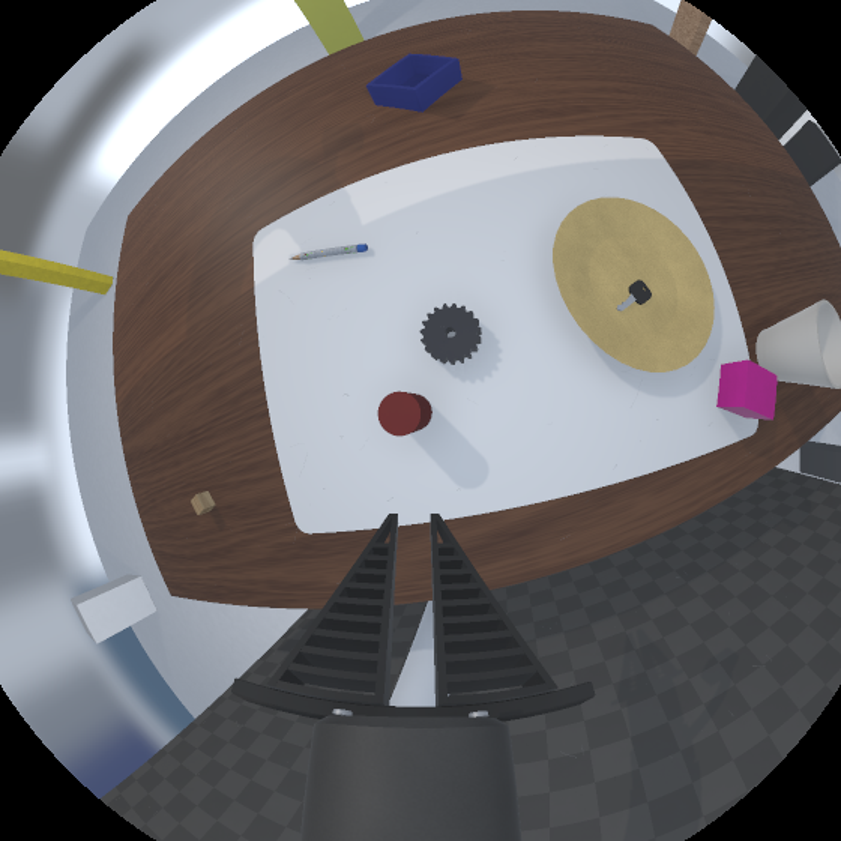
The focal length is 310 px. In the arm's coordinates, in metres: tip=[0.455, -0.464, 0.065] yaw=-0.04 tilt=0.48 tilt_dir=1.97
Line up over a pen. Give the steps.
Pen: pixel (332, 251)
Going straight down, the gripper lands at: (450, 464)
Error right in the picture ~ -0.120 m
Error up in the picture ~ 0.217 m
Picture right, in the arm's axes = (cos(yaw), sin(yaw)) = (cos(-0.04), sin(-0.04)) = (0.999, -0.040)
Picture up, in the arm's axes = (-sin(yaw), cos(yaw)) = (0.040, 0.999)
Move = error right * picture right + error up * picture up = -0.120 * (0.999, -0.040) + 0.217 * (0.040, 0.999) = (-0.111, 0.222) m
New position = tip + move = (0.455, -0.464) + (-0.111, 0.222) = (0.344, -0.242) m
Length of the move = sqrt((-0.111)**2 + 0.222**2) = 0.248 m
Already lined up (within 0.02 m)? 0.248 >= 0.02, so no
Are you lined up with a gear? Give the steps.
Gear: pixel (446, 325)
Going straight down, the gripper lands at: (450, 464)
Error right in the picture ~ -0.001 m
Error up in the picture ~ 0.122 m
Picture right, in the arm's axes = (cos(yaw), sin(yaw)) = (cos(-0.04), sin(-0.04)) = (0.999, -0.040)
Picture up, in the arm's axes = (-sin(yaw), cos(yaw)) = (0.040, 0.999)
Move = error right * picture right + error up * picture up = -0.001 * (0.999, -0.040) + 0.122 * (0.040, 0.999) = (0.004, 0.122) m
New position = tip + move = (0.455, -0.464) + (0.004, 0.122) = (0.459, -0.342) m
Length of the move = sqrt(0.004**2 + 0.122**2) = 0.122 m
Lined up (within 0.02 m)? 0.122 >= 0.02, so no
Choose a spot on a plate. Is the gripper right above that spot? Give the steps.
Plate: pixel (626, 256)
Going straight down, the gripper lands at: (450, 464)
Error right in the picture ~ 0.180 m
Error up in the picture ~ 0.201 m
Picture right, in the arm's axes = (cos(yaw), sin(yaw)) = (cos(-0.04), sin(-0.04)) = (0.999, -0.040)
Picture up, in the arm's axes = (-sin(yaw), cos(yaw)) = (0.040, 0.999)
Move = error right * picture right + error up * picture up = 0.180 * (0.999, -0.040) + 0.201 * (0.040, 0.999) = (0.188, 0.194) m
New position = tip + move = (0.455, -0.464) + (0.188, 0.194) = (0.643, -0.270) m
Length of the move = sqrt(0.188**2 + 0.194**2) = 0.270 m
Lined up (within 0.02 m)? 0.270 >= 0.02, so no
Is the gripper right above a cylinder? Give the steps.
Cylinder: pixel (404, 413)
Going straight down, the gripper lands at: (450, 464)
Error right in the picture ~ -0.029 m
Error up in the picture ~ 0.047 m
Picture right, in the arm's axes = (cos(yaw), sin(yaw)) = (cos(-0.04), sin(-0.04)) = (0.999, -0.040)
Picture up, in the arm's axes = (-sin(yaw), cos(yaw)) = (0.040, 0.999)
Move = error right * picture right + error up * picture up = -0.029 * (0.999, -0.040) + 0.047 * (0.040, 0.999) = (-0.027, 0.048) m
New position = tip + move = (0.455, -0.464) + (-0.027, 0.048) = (0.428, -0.416) m
Length of the move = sqrt((-0.027)**2 + 0.048**2) = 0.055 m
Lined up (within 0.02 m)? 0.055 >= 0.02, so no
